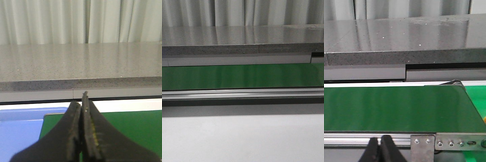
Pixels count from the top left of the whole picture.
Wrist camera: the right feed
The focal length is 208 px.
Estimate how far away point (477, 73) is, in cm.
53.3
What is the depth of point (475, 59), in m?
0.504
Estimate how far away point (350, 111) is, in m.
0.341
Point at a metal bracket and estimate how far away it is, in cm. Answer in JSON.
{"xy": [422, 151], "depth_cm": 28.7}
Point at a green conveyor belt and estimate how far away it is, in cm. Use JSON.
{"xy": [353, 109], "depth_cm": 34.6}
